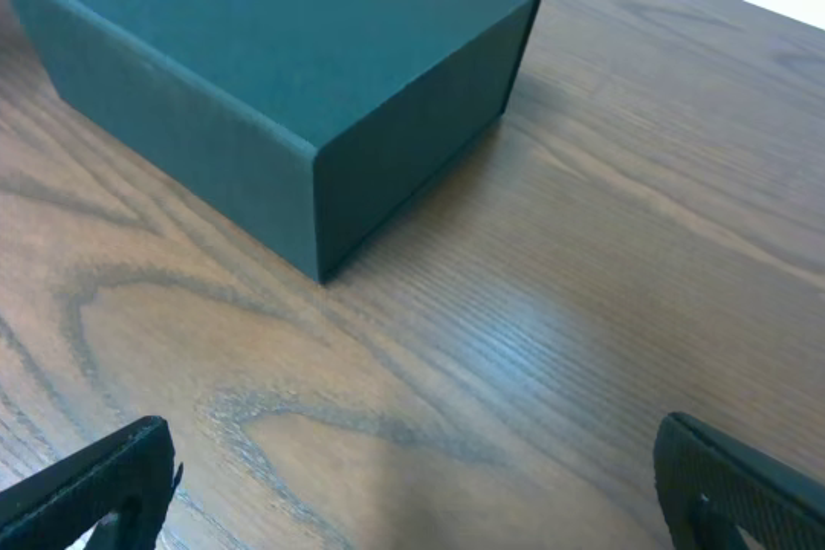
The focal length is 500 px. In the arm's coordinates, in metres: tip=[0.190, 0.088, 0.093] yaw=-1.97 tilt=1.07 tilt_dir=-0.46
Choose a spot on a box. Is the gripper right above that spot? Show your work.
Box: pixel (304, 104)
Going straight down, the gripper lands at: (377, 542)
Error right in the image ≈ -0.036 m
Error up in the image ≈ 0.130 m
Image right, in the arm's axes = (cos(yaw), sin(yaw)) = (cos(-1.97), sin(-1.97)) = (-0.389, -0.921)
Image up, in the arm's axes = (-sin(yaw), cos(yaw)) = (0.921, -0.389)
Move = error right × image right + error up × image up = -0.036 × (-0.389, -0.921) + 0.130 × (0.921, -0.389) = (0.134, -0.017) m
New position = tip + move = (0.190, 0.088) + (0.134, -0.017) = (0.324, 0.071) m
Distance to move = √(0.134² + (-0.017)²) = 0.135 m
Lined up (within 0.02 m)? 0.135 ≥ 0.02, so no
